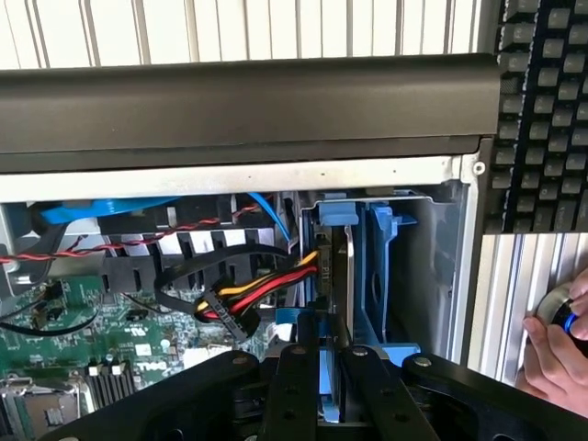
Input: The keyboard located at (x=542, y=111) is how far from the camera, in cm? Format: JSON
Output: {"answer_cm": 27.0}
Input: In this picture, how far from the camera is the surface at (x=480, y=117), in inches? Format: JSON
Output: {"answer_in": 5.3}
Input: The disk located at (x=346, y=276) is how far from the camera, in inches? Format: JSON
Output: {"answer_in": 6.8}
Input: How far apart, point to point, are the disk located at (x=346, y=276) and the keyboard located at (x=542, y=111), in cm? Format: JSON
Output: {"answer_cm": 21.8}
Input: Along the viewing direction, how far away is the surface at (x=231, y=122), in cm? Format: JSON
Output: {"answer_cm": 13.3}
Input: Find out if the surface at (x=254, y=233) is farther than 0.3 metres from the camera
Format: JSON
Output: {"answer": false}
